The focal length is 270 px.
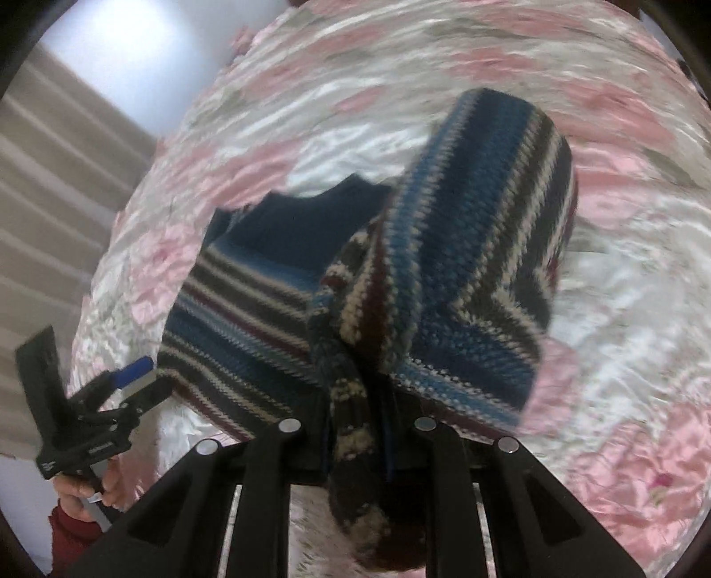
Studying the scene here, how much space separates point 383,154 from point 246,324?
0.234 metres

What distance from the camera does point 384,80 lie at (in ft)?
1.119

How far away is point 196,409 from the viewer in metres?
0.246

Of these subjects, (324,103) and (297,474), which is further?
(324,103)

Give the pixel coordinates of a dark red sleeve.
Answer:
(66, 534)

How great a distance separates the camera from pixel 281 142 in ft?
1.145

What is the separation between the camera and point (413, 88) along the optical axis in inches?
12.43

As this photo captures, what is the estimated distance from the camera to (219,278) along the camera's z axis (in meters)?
0.285

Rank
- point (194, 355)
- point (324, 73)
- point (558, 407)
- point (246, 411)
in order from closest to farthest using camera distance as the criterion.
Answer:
point (558, 407) → point (246, 411) → point (194, 355) → point (324, 73)

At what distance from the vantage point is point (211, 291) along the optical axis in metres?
0.285

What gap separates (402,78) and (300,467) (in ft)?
1.628

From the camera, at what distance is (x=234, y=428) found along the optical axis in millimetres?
224

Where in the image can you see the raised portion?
(467, 248)

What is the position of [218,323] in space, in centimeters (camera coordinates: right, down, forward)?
(-14.7, 2.3, 27.0)

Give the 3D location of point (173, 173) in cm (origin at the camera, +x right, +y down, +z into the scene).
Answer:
(-41.4, -29.6, 47.2)

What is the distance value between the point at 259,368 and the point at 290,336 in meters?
0.044

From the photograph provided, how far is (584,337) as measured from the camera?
167 mm

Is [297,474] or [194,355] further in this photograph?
[194,355]
